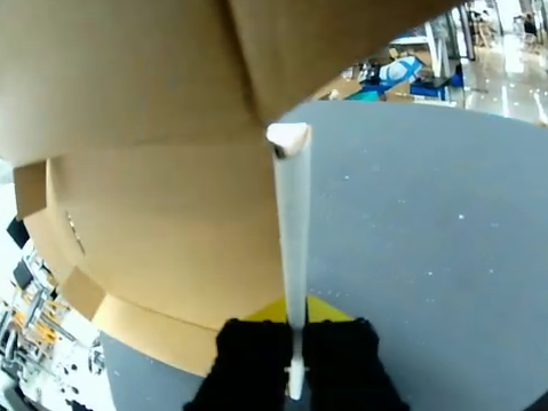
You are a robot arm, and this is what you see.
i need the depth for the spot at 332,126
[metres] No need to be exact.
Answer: Estimated at 0.45 metres.
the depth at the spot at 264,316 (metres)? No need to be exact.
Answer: It's 0.09 metres away.
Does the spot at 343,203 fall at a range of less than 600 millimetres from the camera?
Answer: yes
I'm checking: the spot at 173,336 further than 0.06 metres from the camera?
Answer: yes
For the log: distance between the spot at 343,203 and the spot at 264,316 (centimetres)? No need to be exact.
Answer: About 21 centimetres apart.
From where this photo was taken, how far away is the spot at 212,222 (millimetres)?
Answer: About 108 millimetres from the camera.
